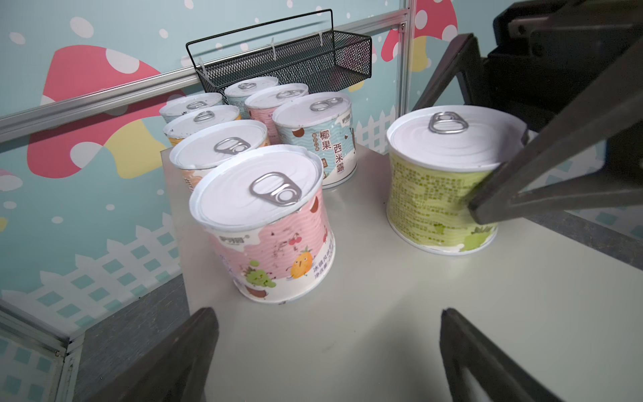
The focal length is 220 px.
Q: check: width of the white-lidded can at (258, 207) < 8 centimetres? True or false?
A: true
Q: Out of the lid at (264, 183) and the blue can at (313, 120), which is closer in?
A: the lid
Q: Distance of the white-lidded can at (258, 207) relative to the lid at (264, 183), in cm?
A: 1.9 centimetres
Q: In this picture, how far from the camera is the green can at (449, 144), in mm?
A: 125 millimetres
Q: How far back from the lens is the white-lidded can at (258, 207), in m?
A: 0.113 metres
